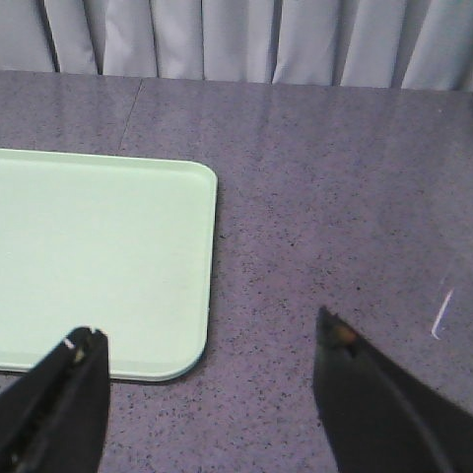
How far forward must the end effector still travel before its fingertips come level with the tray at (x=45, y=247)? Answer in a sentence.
Along where the gripper points, the separation between its tips and the tray at (x=45, y=247) is 11 inches.
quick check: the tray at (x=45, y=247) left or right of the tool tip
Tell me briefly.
Measured against the claw, the tray at (x=45, y=247) lies left.
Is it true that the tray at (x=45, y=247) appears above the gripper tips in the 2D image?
Yes.
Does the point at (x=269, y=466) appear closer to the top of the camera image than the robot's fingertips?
No.
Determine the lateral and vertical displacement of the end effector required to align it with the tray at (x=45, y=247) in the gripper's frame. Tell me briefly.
It's 5 inches to the left and 4 inches down.
